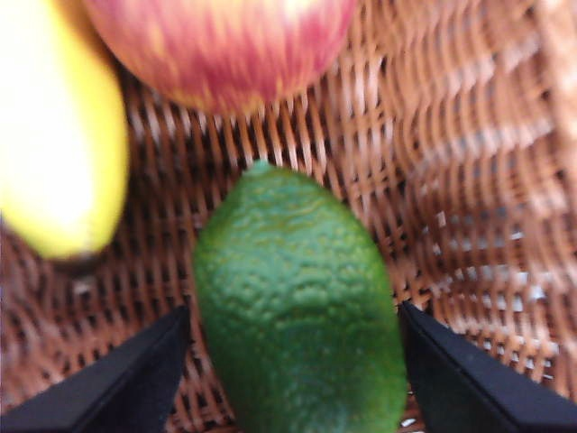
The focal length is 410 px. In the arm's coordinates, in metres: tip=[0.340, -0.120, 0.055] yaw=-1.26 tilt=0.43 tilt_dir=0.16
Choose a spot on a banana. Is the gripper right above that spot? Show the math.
Banana: at (59, 136)
Where the gripper would land: (298, 315)
Error right in the picture: about -0.060 m
Error up in the picture: about 0.049 m
Picture right, in the arm's axes = (cos(yaw), sin(yaw)) = (cos(-1.26), sin(-1.26)) = (0.306, -0.952)
Picture up, in the arm's axes = (-sin(yaw), cos(yaw)) = (0.952, 0.306)
Move = error right * picture right + error up * picture up = -0.060 * (0.306, -0.952) + 0.049 * (0.952, 0.306) = (0.028, 0.072) m
Goal = tip + move = (0.340, -0.120) + (0.028, 0.072) = (0.368, -0.048) m
Distance to move = sqrt(0.028^2 + 0.072^2) = 0.077 m
Lined up (within 0.02 m)? 0.077 >= 0.02, so no
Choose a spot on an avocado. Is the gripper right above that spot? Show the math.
Avocado: at (297, 301)
Where the gripper would land: (298, 315)
Error right in the picture: about -0.002 m
Error up in the picture: about 0.008 m
Picture right, in the arm's axes = (cos(yaw), sin(yaw)) = (cos(-1.26), sin(-1.26)) = (0.306, -0.952)
Picture up, in the arm's axes = (-sin(yaw), cos(yaw)) = (0.952, 0.306)
Move = error right * picture right + error up * picture up = -0.002 * (0.306, -0.952) + 0.008 * (0.952, 0.306) = (0.007, 0.004) m
Goal = tip + move = (0.340, -0.120) + (0.007, 0.004) = (0.347, -0.116) m
Distance to move = sqrt(0.007^2 + 0.004^2) = 0.008 m
Lined up (within 0.02 m)? 0.008 < 0.02, so yes
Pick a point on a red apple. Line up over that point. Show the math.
Red apple: at (220, 46)
Where the gripper would land: (298, 315)
Error right in the picture: about -0.018 m
Error up in the picture: about 0.064 m
Picture right, in the arm's axes = (cos(yaw), sin(yaw)) = (cos(-1.26), sin(-1.26)) = (0.306, -0.952)
Picture up, in the arm's axes = (-sin(yaw), cos(yaw)) = (0.952, 0.306)
Move = error right * picture right + error up * picture up = -0.018 * (0.306, -0.952) + 0.064 * (0.952, 0.306) = (0.055, 0.037) m
Goal = tip + move = (0.340, -0.120) + (0.055, 0.037) = (0.395, -0.083) m
Distance to move = sqrt(0.055^2 + 0.037^2) = 0.066 m
Lined up before the move (within 0.02 m)? 0.066 >= 0.02, so no
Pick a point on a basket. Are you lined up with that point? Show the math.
Basket: at (469, 181)
Where the gripper would land: (298, 315)
Error right in the picture: about 0.054 m
Error up in the picture: about 0.039 m
Picture right, in the arm's axes = (cos(yaw), sin(yaw)) = (cos(-1.26), sin(-1.26)) = (0.306, -0.952)
Picture up, in the arm's axes = (-sin(yaw), cos(yaw)) = (0.952, 0.306)
Move = error right * picture right + error up * picture up = 0.054 * (0.306, -0.952) + 0.039 * (0.952, 0.306) = (0.054, -0.039) m
Goal = tip + move = (0.340, -0.120) + (0.054, -0.039) = (0.394, -0.159) m
Distance to move = sqrt(0.054^2 + (-0.039)^2) = 0.067 m
Lined up (within 0.02 m)? 0.067 >= 0.02, so no
